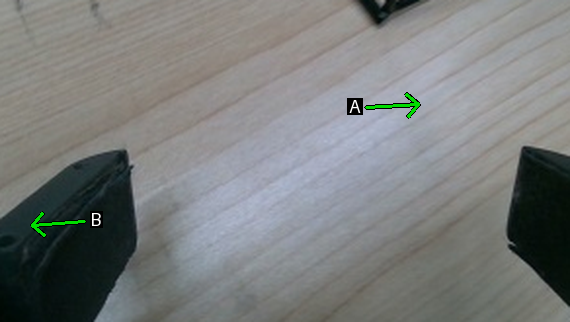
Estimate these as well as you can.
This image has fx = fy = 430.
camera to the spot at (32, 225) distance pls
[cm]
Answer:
6.2 cm
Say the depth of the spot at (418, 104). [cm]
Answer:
13.2 cm
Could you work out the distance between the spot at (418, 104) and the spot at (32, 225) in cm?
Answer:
10.9 cm
